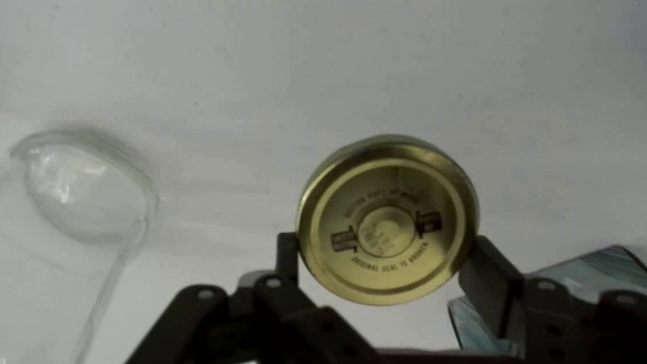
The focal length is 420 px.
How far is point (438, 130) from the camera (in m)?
0.23
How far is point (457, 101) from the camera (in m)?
0.22
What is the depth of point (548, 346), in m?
0.09
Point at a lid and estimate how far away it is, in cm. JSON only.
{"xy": [388, 230], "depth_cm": 14.9}
